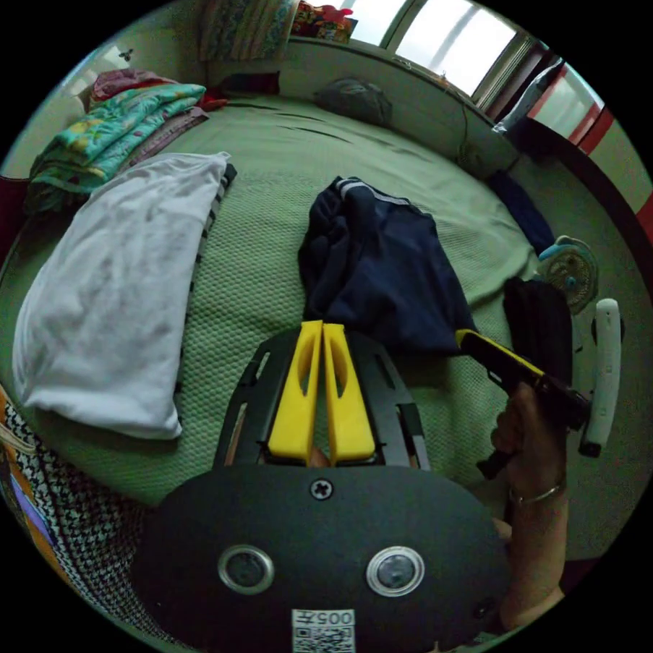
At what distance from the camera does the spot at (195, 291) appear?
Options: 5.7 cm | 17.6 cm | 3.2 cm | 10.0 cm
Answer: 17.6 cm
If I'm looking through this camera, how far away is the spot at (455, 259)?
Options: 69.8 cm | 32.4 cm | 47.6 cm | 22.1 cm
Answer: 32.4 cm
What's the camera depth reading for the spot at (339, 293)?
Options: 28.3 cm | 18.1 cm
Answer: 18.1 cm
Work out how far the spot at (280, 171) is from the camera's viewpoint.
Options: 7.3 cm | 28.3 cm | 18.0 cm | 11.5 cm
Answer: 28.3 cm
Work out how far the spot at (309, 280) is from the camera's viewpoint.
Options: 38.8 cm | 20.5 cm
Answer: 20.5 cm
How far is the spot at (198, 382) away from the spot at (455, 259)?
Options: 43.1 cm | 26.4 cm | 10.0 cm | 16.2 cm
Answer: 43.1 cm
